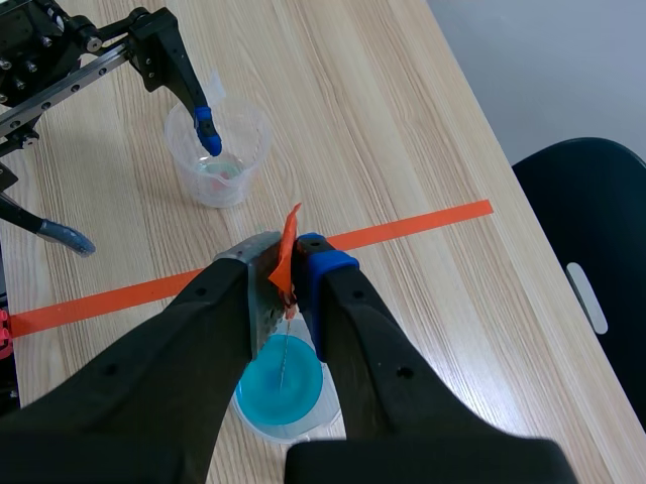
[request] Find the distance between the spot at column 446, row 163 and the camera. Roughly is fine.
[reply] 53cm
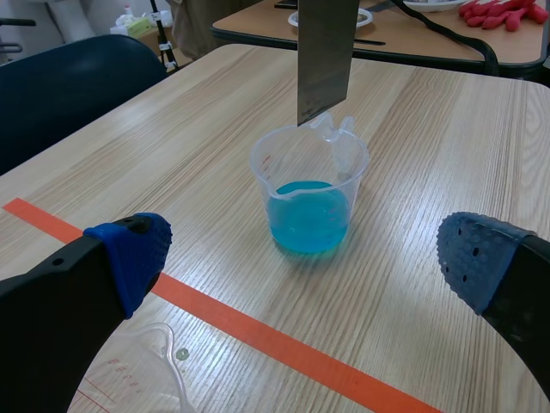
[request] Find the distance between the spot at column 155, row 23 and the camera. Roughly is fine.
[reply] 176cm
